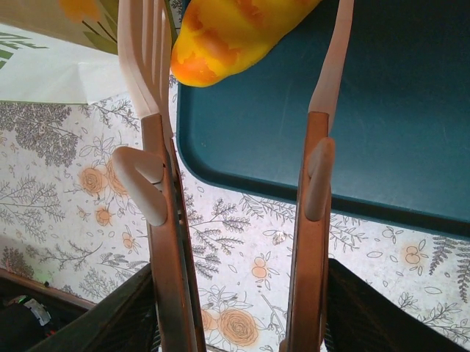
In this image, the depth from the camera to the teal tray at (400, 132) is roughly eighteen centimetres.
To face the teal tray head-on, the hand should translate ten centimetres to the right and two centimetres up.
